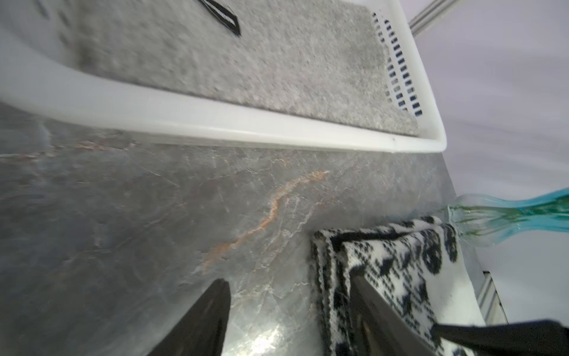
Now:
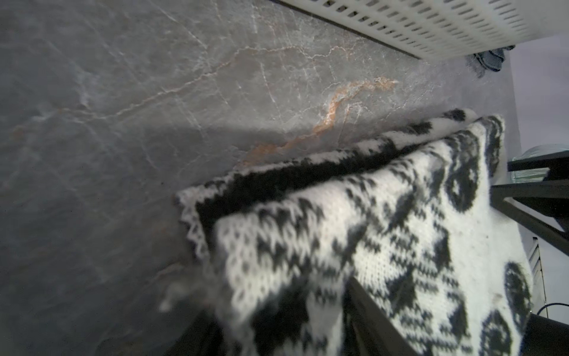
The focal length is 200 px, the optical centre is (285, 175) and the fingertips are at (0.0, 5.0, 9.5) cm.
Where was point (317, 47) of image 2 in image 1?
[261, 164]
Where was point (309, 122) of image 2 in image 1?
[256, 219]
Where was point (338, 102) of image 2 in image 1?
[279, 199]
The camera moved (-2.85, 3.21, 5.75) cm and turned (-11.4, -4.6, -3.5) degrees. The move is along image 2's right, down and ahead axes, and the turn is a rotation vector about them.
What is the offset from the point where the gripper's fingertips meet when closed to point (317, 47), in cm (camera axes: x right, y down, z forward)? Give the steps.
In image 1: (261, 164)
Lens distortion: small, but non-square pixels can throw off triangulation
Depth by eye ≈ 13.8 cm
Right of the camera ≈ 2.2 cm
Down from the camera ≈ -8.3 cm
Offset = (right, down, depth) - fingertips = (2.2, -8.3, 13.8) - (0.0, 5.0, 9.5) = (2.2, -13.3, 4.3) cm
Between the fingers? no
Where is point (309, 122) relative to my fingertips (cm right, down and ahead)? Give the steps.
In image 1: (256, 219)
Lens distortion: small, but non-square pixels can throw off triangulation
Depth by eye ≈ 13.0 cm
Right of the camera ≈ 1.5 cm
Down from the camera ≈ -3.2 cm
Offset = (right, down, depth) - fingertips = (1.5, -3.2, 13.0) - (0.0, 5.0, 9.5) = (1.5, -8.2, 3.5) cm
Between the fingers? no
